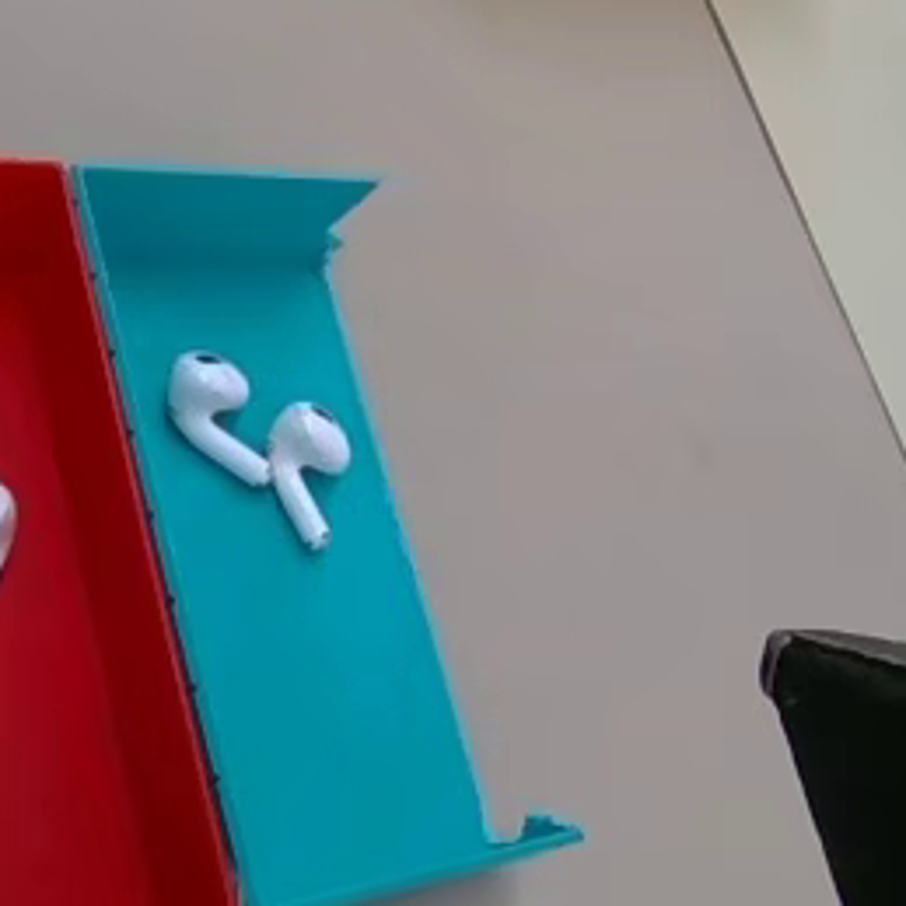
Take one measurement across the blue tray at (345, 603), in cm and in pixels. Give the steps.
True span ≈ 14.9 cm
Edges: (239, 176), (415, 882)
Span in pixels = sqrt((415 - 239)^2 + (882 - 176)^2) = 728 px
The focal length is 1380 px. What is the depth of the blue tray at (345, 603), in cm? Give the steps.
Distance = focal length * true span / span in pixels = 1380 * 14.9 / 728 = 28.2 cm
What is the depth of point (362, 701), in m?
0.286
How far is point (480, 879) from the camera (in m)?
0.282
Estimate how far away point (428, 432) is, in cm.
32.3
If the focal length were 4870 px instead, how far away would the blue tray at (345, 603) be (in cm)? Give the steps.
Distance = focal length * true span / span in pixels = 4870 * 14.9 / 728 = 99.7 cm
